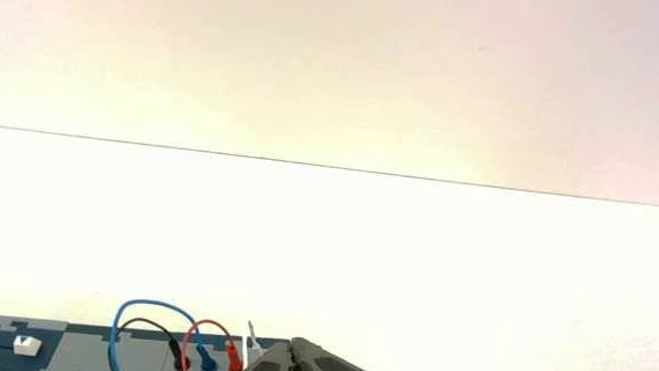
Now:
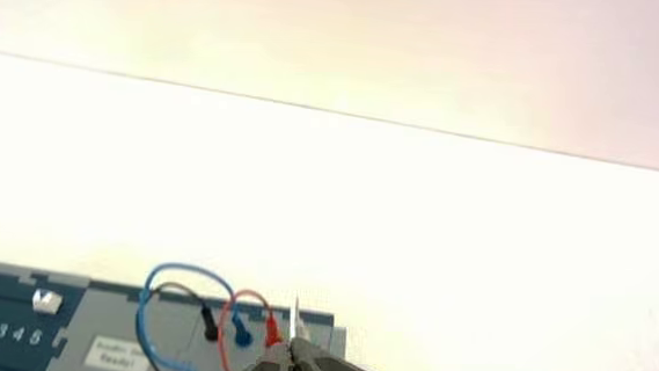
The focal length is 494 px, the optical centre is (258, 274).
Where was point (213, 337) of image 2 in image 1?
[181, 367]
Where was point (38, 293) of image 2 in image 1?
[19, 339]
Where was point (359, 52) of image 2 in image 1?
[305, 109]
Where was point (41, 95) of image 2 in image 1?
[16, 160]
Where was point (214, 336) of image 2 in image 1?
[182, 366]
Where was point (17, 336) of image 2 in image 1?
out of view
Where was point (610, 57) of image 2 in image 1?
[517, 103]
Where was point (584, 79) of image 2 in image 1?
[499, 122]
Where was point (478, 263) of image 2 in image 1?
[424, 288]
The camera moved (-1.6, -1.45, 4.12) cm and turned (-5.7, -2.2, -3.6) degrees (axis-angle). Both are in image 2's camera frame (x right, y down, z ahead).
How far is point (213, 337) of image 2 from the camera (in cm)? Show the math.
In image 1: (181, 367)
Lens distortion: small
Without the rotation = (181, 367) rotated by (5.7, 2.2, 3.6) degrees = (197, 312)
Disparity in y = 312 - 337 = -25 px
Pixels from centre = 312 - 274 = 38 px
Depth = (focal length × move down - pixels from centre × move ahead) / disparity = (494 × (-1.45) - 38 × 4.12) / (-25) = (-716.3 - 156.56) / (-25) = -872.86 / (-25) = 34.9 cm
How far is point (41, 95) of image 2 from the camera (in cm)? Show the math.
In image 1: (16, 160)
Lens distortion: small
Without the rotation = (16, 160) rotated by (5.7, 2.2, 3.6) degrees = (42, 95)
Disparity in x = 42 - 41 = 1 px, too small to triangulate
Estimated depth ≈ 70.8 cm
